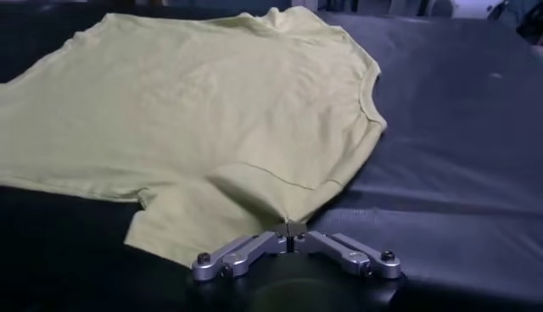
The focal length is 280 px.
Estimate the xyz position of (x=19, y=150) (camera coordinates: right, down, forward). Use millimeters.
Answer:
(-319, -13, 348)

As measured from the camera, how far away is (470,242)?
0.249m

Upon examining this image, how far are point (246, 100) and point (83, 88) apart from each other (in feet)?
0.875

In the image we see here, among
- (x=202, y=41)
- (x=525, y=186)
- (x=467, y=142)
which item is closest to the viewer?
(x=525, y=186)

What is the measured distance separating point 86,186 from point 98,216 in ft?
0.154

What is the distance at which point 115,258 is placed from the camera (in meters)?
0.253

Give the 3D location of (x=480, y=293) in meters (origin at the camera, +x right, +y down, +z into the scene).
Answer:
(0.165, 0.106, 0.220)

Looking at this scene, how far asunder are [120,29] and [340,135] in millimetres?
545

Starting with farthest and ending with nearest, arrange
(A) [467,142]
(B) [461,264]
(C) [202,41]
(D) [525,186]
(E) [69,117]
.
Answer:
(C) [202,41]
(E) [69,117]
(A) [467,142]
(D) [525,186]
(B) [461,264]

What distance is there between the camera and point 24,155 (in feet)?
1.121

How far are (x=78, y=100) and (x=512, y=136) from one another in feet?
1.968

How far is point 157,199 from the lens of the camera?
0.278 meters

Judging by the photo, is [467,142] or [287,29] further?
[287,29]

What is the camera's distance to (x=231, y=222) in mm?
262

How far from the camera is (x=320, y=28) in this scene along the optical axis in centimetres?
56.7

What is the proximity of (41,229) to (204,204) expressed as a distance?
166mm

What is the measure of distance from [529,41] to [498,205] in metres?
1.962

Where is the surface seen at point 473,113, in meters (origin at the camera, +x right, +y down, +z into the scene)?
(0.273, -0.064, 0.376)

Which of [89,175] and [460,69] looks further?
[460,69]

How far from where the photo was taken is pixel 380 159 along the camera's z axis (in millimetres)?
322

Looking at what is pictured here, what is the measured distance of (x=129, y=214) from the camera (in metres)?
0.282

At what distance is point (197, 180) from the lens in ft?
0.980
